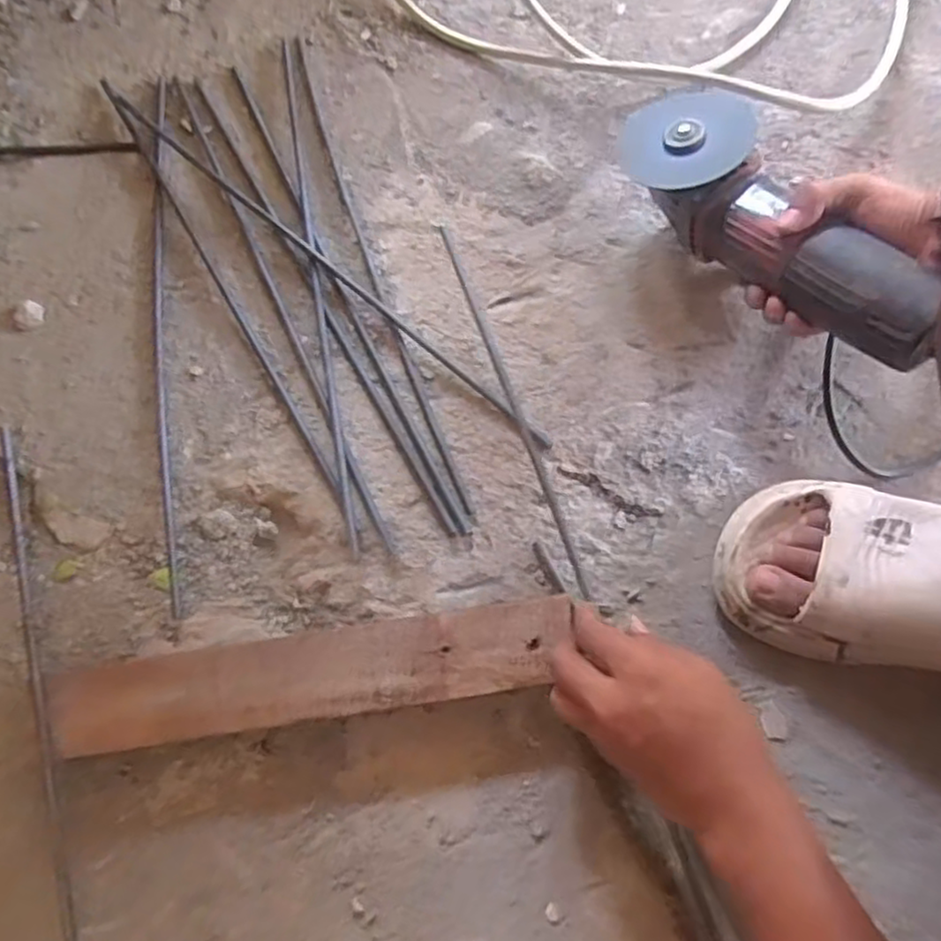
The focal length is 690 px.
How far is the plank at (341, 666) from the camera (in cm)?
47.0
